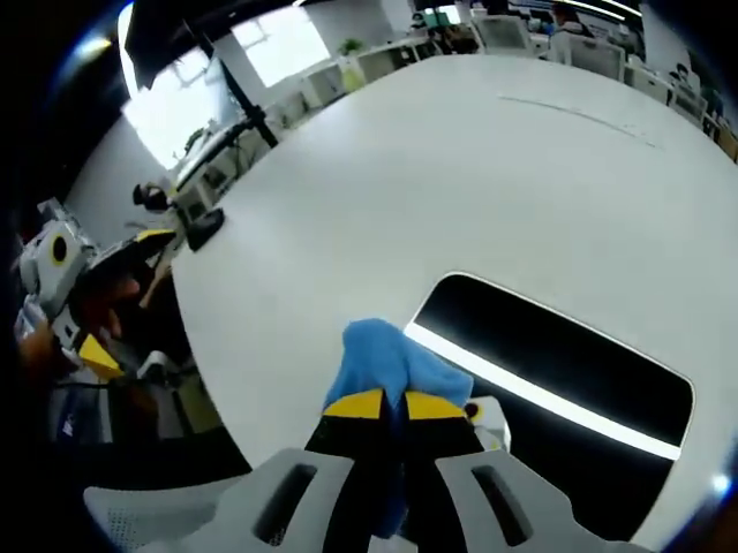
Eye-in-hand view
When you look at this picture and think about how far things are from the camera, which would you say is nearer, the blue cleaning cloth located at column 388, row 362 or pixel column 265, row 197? Should be the blue cleaning cloth located at column 388, row 362.
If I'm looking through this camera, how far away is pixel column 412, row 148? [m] About 0.269 meters from the camera.
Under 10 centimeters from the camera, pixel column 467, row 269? no
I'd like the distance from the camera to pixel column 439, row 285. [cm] It's roughly 15.7 centimeters from the lens.
